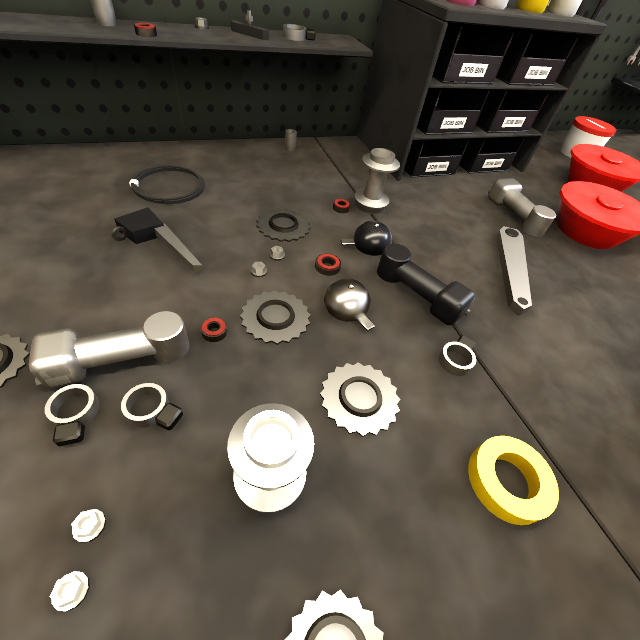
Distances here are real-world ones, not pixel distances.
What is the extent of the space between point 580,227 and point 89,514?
0.75 m

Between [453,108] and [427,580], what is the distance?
77.1 cm

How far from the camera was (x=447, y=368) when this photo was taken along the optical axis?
402 mm

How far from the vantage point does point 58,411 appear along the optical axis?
0.32 metres

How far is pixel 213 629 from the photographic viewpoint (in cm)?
24.1

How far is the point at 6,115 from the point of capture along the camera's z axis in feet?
1.89

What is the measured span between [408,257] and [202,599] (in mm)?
406

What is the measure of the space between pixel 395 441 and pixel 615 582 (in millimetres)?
198

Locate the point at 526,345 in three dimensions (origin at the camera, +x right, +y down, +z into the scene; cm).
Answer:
(25.8, 3.2, 44.6)

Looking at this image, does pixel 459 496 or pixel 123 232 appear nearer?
pixel 459 496

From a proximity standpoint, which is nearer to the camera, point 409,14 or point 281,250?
point 281,250

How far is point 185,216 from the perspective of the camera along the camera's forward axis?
536mm

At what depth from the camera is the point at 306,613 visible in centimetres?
25.0

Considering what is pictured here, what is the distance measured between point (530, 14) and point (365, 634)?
0.82 meters

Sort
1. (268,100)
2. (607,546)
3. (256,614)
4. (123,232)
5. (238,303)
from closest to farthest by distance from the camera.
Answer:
1. (256,614)
2. (607,546)
3. (238,303)
4. (123,232)
5. (268,100)

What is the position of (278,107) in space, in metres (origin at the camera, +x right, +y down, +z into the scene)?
(-0.082, -0.419, 0.704)

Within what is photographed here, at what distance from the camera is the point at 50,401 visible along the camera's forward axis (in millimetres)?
315

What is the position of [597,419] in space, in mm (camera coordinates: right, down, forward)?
(301, 108, 387)

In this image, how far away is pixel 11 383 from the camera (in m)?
0.34

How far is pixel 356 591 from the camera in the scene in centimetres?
26.4

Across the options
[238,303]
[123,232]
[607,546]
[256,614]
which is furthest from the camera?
[123,232]

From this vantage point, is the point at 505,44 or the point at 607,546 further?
the point at 505,44

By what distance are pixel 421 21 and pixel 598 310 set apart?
506 millimetres
